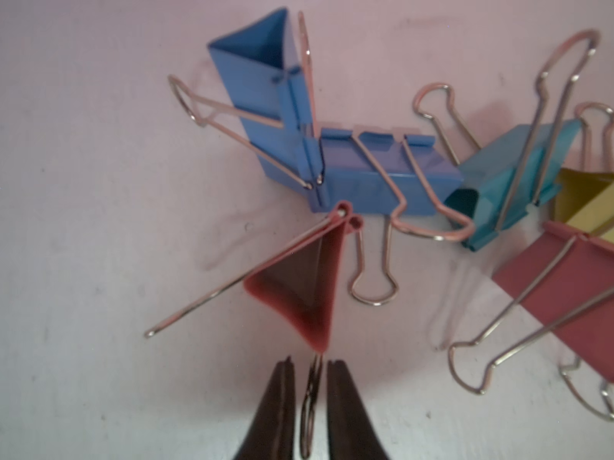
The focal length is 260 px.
Depth of the spot at (539, 217) from the viewer in cm? Return JSON. -> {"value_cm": 11.6}
Between the spot at (517, 17) and the spot at (504, 443), how far is it in cm? Return JSON. -> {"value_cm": 18.8}
Can you tell how far the spot at (68, 127) is from the camera in cm? Return JSON. -> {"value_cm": 11.3}
I want to know how far the spot at (504, 443) is from the camera. Give it in cm. Return JSON. -> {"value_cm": 10.8}
Is it more than 17 centimetres from the camera to the spot at (287, 211)? Return JSON. -> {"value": false}
how far away is the spot at (65, 230) from the camera in this shot
Give it in cm. Return JSON. -> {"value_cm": 10.9}
So how far away from us is the spot at (517, 17) in this picture in cm? Return JSON. -> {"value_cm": 12.5}
How far away from the viewer does the spot at (282, 408) sit in cm? Return JSON. -> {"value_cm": 7.1}
